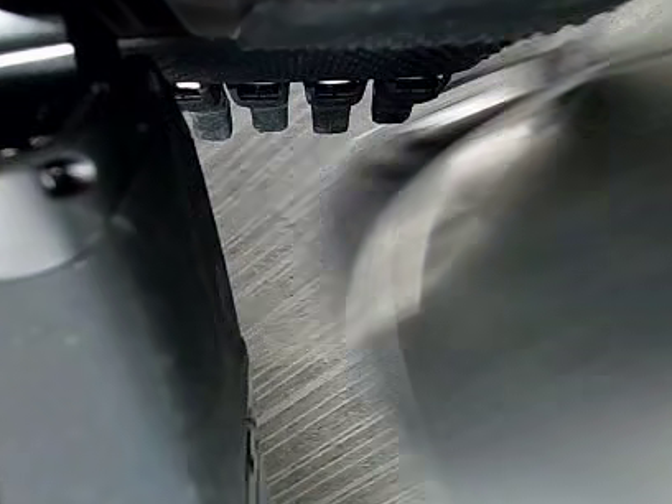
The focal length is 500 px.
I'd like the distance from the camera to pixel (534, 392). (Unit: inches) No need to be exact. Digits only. 5
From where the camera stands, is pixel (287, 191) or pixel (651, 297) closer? pixel (651, 297)
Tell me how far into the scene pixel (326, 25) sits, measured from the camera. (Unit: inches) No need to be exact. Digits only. 2
